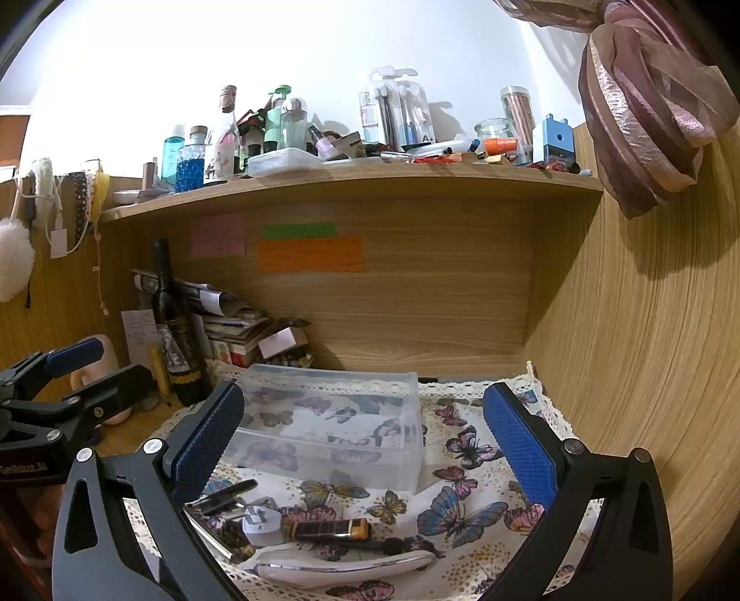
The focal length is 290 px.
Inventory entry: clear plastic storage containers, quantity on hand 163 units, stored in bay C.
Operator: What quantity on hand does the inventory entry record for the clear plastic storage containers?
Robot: 163 units
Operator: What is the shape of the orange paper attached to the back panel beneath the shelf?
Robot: The orange paper is rectangular.
Operator: what depth is pixel (532, 383) at
(Unit: centimeters) Round it.
Robot: Close to 41 cm.
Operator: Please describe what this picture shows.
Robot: A robotic gripper with blue pads faces a wooden desk nook with a clear plastic container on a butterfly-patterned cloth, a dark bottle and papers to the left, and a shelf of assorted bottles and small items above.
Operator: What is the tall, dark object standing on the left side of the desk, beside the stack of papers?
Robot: Bottle
